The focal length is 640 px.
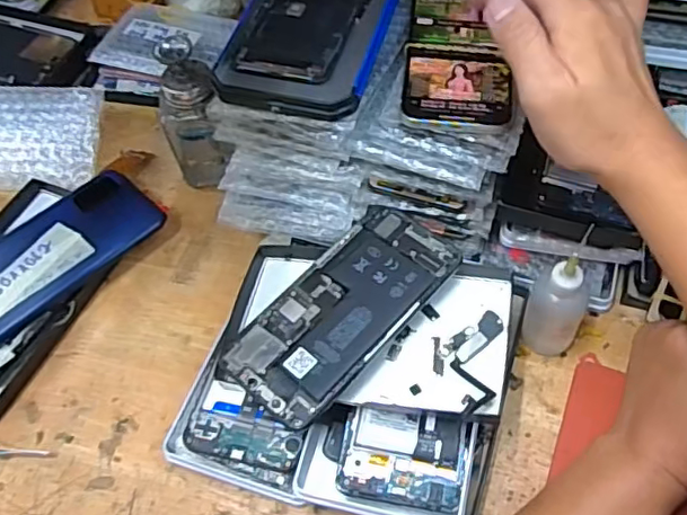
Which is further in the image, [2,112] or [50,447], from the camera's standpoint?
[2,112]

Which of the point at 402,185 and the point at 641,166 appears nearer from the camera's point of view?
the point at 641,166

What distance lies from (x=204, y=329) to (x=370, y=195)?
155 mm

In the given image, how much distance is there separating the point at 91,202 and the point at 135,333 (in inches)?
4.40

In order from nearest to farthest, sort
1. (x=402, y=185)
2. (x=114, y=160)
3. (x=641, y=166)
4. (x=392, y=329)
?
(x=641, y=166) → (x=392, y=329) → (x=402, y=185) → (x=114, y=160)

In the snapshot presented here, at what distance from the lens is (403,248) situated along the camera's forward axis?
0.428m

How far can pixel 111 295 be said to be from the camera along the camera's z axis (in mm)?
495

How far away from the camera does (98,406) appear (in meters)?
0.446

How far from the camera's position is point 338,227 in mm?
452

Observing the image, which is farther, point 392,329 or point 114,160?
point 114,160

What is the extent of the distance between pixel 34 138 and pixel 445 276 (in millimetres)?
367

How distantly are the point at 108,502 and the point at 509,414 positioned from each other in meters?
0.260

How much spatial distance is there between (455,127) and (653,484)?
0.773 feet

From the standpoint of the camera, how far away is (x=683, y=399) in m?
0.341

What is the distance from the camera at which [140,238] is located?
498 mm

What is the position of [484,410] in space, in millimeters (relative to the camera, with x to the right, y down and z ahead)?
(83, 90, 373)

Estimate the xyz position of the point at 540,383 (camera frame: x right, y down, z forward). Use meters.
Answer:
(0.136, 0.087, 0.435)

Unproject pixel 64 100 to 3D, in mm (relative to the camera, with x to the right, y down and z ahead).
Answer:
(-234, -133, 563)

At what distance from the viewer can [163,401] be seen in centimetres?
44.5

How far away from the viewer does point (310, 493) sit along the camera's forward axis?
1.269 ft

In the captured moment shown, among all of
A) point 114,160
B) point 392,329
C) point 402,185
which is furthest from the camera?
point 114,160

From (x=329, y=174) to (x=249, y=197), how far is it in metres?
0.062

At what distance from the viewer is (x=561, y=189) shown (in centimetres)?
44.4
